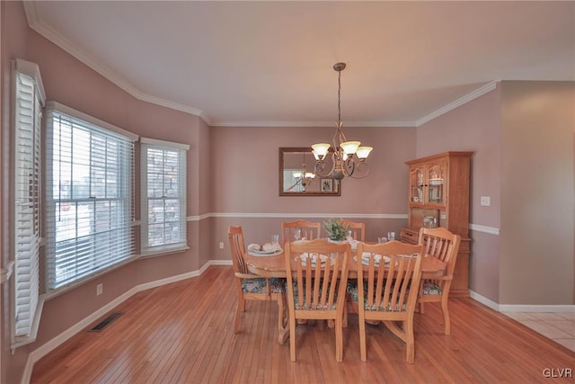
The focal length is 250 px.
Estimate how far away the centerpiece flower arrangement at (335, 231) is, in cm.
277.9
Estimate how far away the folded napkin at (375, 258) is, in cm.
236.7
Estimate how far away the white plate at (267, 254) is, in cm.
260.9
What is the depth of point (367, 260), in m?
2.271
